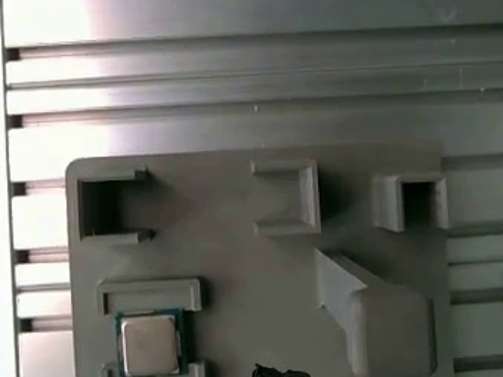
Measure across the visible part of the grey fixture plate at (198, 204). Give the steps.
True size ≈ 21.7 cm
Opposite edges: (73, 308), (447, 289)
Size in the image = sqrt((447 - 73)^2 + (308 - 289)^2) = 374 px
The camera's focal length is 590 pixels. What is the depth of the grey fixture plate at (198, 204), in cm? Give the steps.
Distance = focal length * true size / size in the image = 590 * 21.7 / 374 = 34.2 cm
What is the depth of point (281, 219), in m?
0.339
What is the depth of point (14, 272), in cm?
34.5
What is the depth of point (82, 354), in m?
0.335
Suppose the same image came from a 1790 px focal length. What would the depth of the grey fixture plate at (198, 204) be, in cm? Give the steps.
Distance = focal length * true size / size in the image = 1790 * 21.7 / 374 = 103.9 cm
